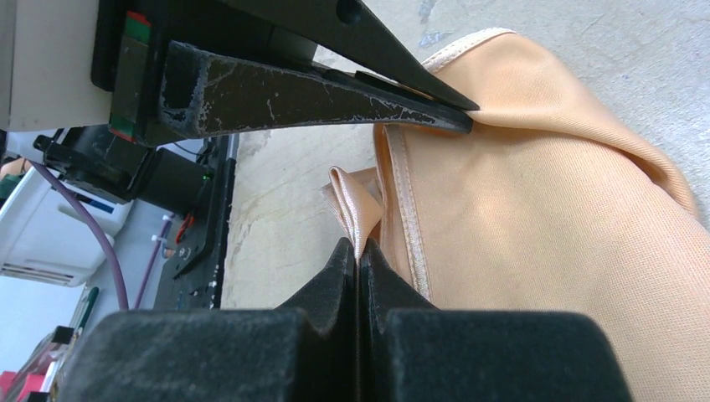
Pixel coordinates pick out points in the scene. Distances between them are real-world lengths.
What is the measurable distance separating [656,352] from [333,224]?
17.2cm

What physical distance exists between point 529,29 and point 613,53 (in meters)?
0.05

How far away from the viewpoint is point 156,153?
15.02 inches

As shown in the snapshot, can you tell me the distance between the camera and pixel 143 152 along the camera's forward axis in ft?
1.16

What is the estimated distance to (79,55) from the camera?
77mm

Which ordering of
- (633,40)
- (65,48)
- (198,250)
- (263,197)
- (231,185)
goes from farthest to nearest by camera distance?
1. (231,185)
2. (198,250)
3. (263,197)
4. (633,40)
5. (65,48)

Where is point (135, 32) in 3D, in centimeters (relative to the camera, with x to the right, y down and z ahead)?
(-5.0, -3.8, 7.9)

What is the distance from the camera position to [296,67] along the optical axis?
106 millimetres

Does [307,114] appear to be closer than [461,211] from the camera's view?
Yes

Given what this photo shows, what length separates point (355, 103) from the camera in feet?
0.40

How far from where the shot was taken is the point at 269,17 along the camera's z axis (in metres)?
0.09

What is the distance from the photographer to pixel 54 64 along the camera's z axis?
0.07 m

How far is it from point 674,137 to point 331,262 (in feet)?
0.39

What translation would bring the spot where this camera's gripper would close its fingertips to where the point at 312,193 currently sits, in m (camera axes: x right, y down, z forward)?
(-0.035, -0.025, 0.119)

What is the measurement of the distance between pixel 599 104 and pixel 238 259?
281mm

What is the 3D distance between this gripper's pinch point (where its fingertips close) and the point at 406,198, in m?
0.03

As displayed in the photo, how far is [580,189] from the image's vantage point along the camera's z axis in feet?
0.39

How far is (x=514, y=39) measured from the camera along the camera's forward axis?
15.6 centimetres

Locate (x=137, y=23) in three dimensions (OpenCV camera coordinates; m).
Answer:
(-0.049, -0.040, 0.078)

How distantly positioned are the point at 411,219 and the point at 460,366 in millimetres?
134

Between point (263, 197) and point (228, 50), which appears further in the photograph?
point (263, 197)

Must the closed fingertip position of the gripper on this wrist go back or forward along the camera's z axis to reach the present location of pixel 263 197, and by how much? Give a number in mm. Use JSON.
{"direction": "forward", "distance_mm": 179}

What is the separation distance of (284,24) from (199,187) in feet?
1.15

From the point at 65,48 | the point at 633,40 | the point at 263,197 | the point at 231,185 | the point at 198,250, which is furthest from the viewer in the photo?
the point at 231,185

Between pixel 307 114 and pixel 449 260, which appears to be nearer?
pixel 307 114

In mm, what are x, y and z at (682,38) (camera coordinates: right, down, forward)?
(115, -60, 129)

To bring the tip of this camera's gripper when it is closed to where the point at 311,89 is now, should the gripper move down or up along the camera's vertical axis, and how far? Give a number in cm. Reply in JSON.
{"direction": "up", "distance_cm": 5.1}
